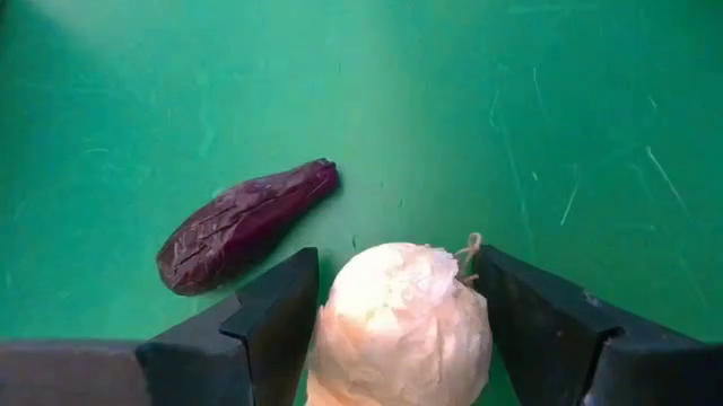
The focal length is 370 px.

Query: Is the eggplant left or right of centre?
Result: Left.
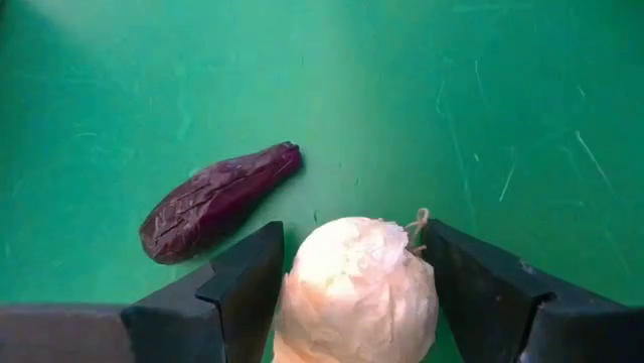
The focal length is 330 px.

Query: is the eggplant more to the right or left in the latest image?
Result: Left.
